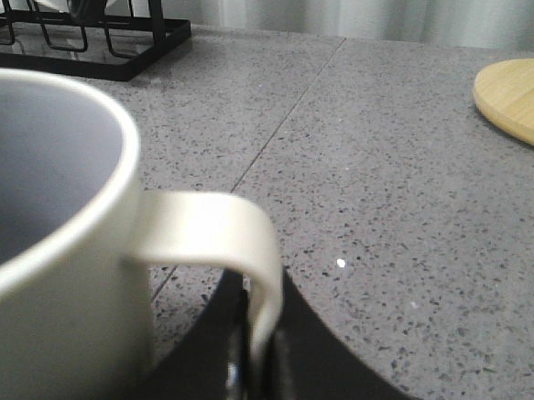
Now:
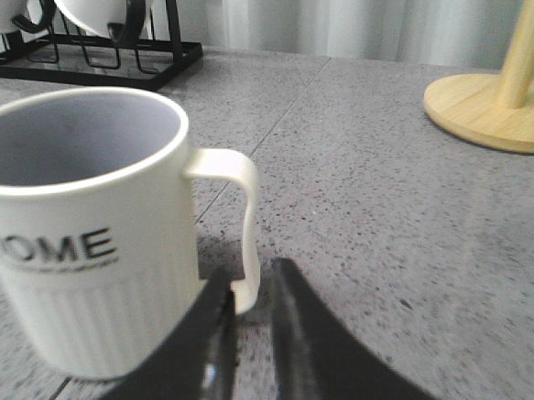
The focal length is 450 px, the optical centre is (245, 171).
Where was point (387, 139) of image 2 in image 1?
[431, 146]
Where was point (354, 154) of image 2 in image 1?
[388, 168]
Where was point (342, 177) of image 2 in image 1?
[375, 203]
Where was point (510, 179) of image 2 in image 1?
out of view
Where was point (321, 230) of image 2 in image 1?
[354, 295]
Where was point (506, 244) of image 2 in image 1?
out of view
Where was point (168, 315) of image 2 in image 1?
out of view
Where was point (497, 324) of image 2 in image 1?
out of view
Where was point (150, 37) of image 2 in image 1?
[128, 14]
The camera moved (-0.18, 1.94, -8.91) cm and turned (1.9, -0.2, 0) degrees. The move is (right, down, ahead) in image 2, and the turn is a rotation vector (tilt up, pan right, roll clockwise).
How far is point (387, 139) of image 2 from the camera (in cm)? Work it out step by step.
Same point in image 1: (431, 146)
Lens distortion: small
With the camera's turn undone = (431, 146) rotated by (-1.9, 0.2, 0) degrees = (433, 161)
Parallax in x = 433 − 387 = 46 px
Pixels from centre = 433 − 245 = 188 px
Depth = (focal length × move right − pixels from centre × move ahead) ÷ parallax = (450 × (-0.18) − 188 × (-8.91)) ÷ 46 = (-81 − (-1675.08)) ÷ 46 = 1594.08 ÷ 46 = 34.7 cm
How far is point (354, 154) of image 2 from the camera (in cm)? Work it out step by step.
Same point in image 1: (388, 168)
Lens distortion: small
With the camera's turn undone = (388, 168) rotated by (-1.9, 0.2, 0) degrees = (390, 183)
Parallax in x = 390 − 354 = 36 px
Pixels from centre = 390 − 245 = 145 px
Depth = (focal length × move right − pixels from centre × move ahead) ÷ parallax = (450 × (-0.18) − 145 × (-8.91)) ÷ 36 = (-81 − (-1291.95)) ÷ 36 = 1210.95 ÷ 36 = 33.6 cm
